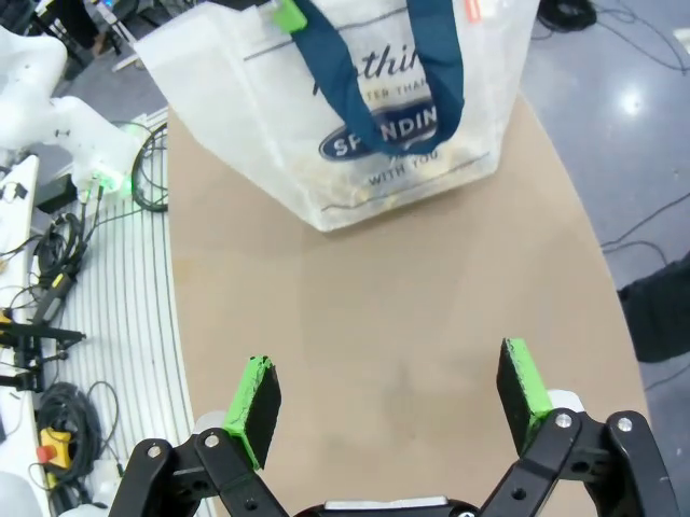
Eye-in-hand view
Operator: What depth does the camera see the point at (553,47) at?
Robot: 1544 mm
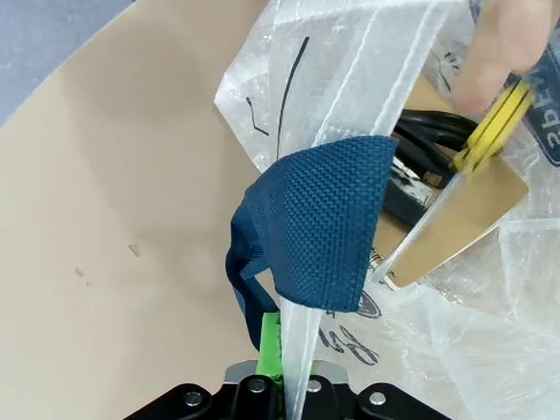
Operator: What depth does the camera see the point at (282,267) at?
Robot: 102 mm
